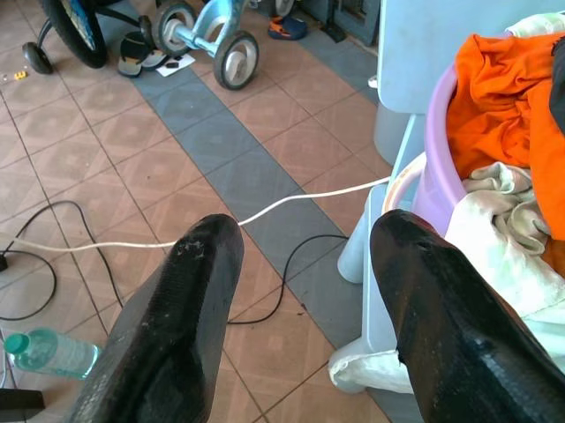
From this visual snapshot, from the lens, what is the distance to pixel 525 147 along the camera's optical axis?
263 millimetres

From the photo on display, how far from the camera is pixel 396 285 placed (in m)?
0.086

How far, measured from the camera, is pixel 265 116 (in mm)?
1131

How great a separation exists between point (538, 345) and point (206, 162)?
3.425 ft

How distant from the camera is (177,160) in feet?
3.465

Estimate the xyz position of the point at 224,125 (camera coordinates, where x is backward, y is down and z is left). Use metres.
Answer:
(-1.118, -0.269, 0.191)

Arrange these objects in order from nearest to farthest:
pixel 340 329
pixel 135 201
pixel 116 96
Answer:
pixel 340 329 → pixel 135 201 → pixel 116 96

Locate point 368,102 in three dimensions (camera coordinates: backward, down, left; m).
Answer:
(-1.154, -0.351, -0.264)

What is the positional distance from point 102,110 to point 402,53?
1.062 meters

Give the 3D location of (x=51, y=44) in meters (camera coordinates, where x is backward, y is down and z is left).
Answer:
(-1.329, -0.624, 0.873)

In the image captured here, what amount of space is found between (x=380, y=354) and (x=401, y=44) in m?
0.342

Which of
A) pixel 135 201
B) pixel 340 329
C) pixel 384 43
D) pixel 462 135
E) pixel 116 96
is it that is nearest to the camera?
pixel 462 135

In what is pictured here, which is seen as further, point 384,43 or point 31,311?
point 31,311

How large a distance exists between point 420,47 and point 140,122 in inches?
37.92

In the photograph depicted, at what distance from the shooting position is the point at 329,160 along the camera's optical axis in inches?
41.13

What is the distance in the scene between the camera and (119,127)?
112.4cm

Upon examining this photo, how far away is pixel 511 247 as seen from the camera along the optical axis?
8.07 inches

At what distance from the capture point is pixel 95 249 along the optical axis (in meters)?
0.930

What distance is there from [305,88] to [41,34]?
0.899 meters

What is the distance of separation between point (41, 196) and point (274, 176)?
2.168ft

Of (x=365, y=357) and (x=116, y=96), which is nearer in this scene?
(x=365, y=357)

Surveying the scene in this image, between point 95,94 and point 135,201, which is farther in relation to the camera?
point 95,94

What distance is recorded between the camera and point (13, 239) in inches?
37.30
